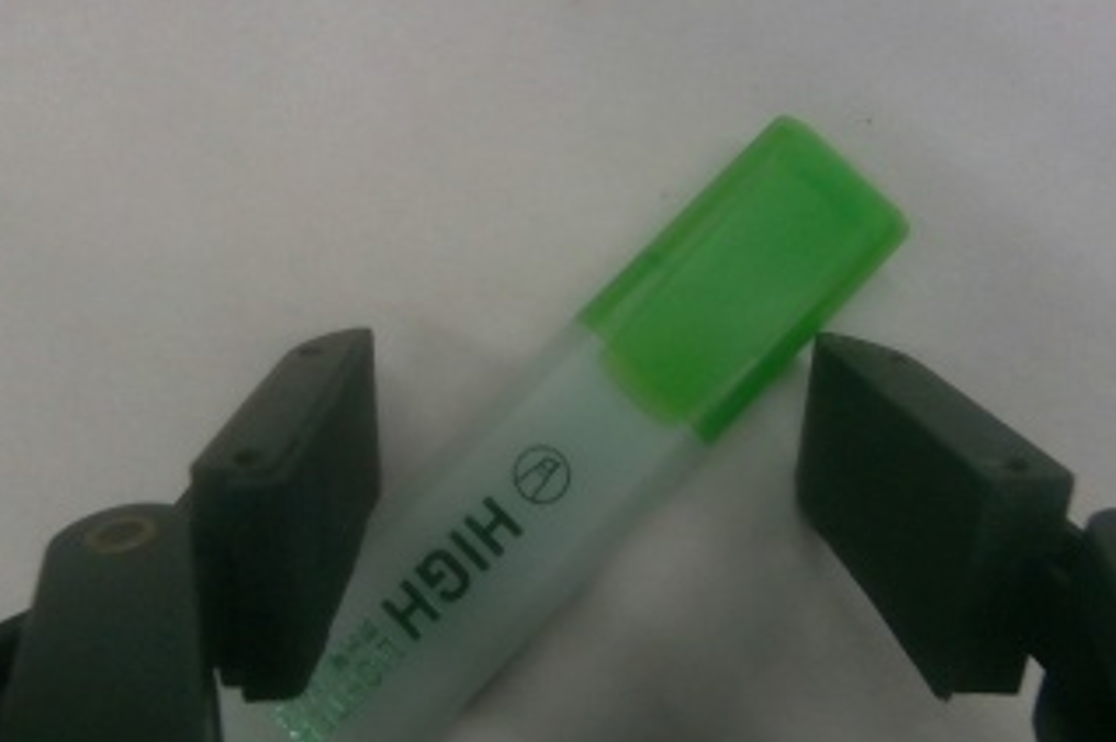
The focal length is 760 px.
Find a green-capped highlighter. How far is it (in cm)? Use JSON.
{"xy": [488, 540], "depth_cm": 9.4}
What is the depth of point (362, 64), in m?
0.117
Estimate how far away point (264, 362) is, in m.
0.112
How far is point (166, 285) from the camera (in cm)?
11.3
